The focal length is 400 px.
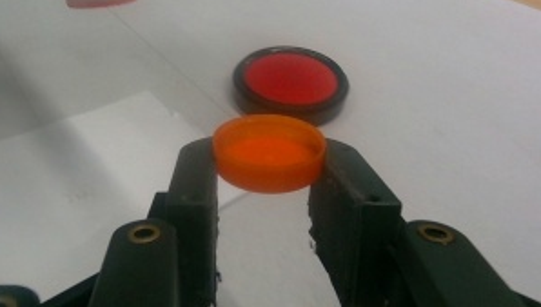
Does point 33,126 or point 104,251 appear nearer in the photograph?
point 104,251

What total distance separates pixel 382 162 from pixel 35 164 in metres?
0.18

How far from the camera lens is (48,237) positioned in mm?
160

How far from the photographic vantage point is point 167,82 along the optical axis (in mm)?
244

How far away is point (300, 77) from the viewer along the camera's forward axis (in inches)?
9.43

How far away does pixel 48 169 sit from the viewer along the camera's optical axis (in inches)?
7.30

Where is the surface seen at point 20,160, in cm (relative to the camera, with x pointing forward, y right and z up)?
(18.7, -12.6, -0.4)

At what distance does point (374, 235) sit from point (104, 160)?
158 millimetres

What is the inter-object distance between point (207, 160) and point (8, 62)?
0.23 meters

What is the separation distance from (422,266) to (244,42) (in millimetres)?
247

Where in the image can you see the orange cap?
(267,149)

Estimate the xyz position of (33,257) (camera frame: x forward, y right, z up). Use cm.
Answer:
(15.3, -9.7, -4.3)

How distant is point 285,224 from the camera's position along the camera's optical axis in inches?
7.01

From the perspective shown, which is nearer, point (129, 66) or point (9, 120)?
point (9, 120)

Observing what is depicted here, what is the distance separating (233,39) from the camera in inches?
11.37

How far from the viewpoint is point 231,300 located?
150 millimetres

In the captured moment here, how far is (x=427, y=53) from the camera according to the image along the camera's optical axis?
292 mm

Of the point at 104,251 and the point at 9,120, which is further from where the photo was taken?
the point at 9,120
